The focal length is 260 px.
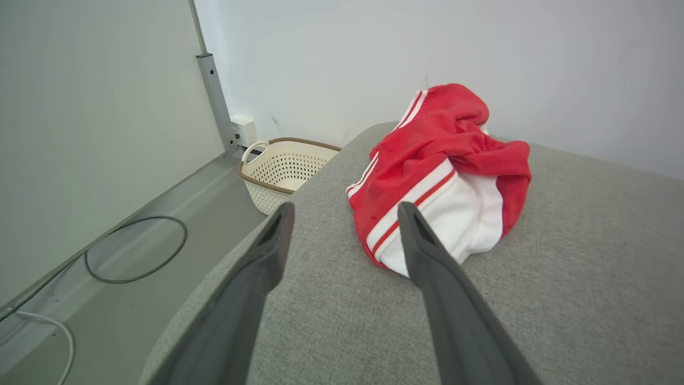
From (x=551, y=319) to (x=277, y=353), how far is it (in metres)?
0.16

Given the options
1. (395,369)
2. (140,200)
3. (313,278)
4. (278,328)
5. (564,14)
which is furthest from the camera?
(140,200)

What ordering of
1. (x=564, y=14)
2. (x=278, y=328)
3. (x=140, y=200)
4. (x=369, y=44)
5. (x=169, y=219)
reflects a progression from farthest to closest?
(x=169, y=219) > (x=140, y=200) > (x=369, y=44) > (x=564, y=14) > (x=278, y=328)

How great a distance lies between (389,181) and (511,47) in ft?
1.45

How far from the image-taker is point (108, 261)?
60.8cm

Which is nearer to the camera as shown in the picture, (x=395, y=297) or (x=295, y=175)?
(x=395, y=297)

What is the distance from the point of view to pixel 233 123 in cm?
73.2

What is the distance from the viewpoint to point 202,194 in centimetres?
80.2

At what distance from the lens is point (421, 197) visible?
0.524 ft

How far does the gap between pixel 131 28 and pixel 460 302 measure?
0.72 metres

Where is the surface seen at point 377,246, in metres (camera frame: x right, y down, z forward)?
(0.022, 0.026, 0.166)

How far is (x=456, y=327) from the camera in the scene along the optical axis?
0.06 metres

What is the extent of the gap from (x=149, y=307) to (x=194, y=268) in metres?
0.12

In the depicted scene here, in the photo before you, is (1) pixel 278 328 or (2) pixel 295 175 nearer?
(1) pixel 278 328

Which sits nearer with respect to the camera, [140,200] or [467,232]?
[467,232]

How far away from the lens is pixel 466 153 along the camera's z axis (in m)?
0.18

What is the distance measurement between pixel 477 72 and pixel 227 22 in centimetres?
58.9

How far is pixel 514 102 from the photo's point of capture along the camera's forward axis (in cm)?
46.5

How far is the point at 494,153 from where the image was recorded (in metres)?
0.18

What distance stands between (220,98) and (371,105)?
1.343 feet

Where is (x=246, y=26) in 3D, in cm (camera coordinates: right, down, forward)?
(-22.9, -42.7, 60.3)

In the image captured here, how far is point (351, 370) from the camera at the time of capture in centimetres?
13.8

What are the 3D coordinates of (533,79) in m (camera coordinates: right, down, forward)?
(0.331, -0.218, 0.434)
